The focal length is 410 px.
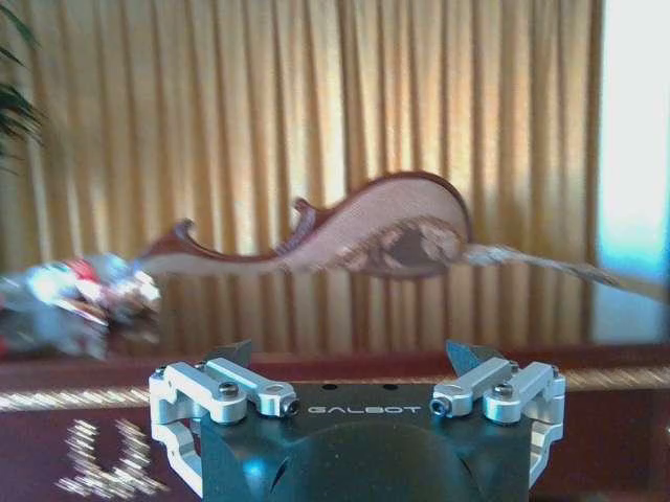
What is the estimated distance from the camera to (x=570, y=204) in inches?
98.65

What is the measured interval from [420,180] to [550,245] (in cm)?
116.6

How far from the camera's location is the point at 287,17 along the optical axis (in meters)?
2.364

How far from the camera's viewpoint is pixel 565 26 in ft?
7.905

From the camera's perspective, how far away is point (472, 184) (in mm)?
2503

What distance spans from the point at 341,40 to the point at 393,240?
138.2 cm

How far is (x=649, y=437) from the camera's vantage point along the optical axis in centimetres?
36.6

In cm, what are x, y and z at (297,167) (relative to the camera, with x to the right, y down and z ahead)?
(-20.0, -51.1, 245.6)

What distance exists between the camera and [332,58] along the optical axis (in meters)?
2.371

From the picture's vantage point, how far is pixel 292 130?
2432 millimetres

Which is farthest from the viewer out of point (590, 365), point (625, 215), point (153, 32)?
point (153, 32)

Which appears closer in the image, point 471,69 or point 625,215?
point 625,215

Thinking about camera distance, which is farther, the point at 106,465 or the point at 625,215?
the point at 625,215

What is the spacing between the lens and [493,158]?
8.162 ft

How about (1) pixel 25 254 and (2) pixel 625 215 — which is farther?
(1) pixel 25 254

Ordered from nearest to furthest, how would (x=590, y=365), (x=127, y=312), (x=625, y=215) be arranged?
(x=590, y=365)
(x=127, y=312)
(x=625, y=215)

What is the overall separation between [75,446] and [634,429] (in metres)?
0.510

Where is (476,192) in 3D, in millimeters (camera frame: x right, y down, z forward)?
(892, -369, 2509)

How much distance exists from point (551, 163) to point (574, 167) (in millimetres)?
137

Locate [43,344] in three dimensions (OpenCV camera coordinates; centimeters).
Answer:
(-29.9, 9.5, 42.1)

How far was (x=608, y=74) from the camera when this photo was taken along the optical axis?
6.533 feet

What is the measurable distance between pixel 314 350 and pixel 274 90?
7.570 feet

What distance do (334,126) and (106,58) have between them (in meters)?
1.398
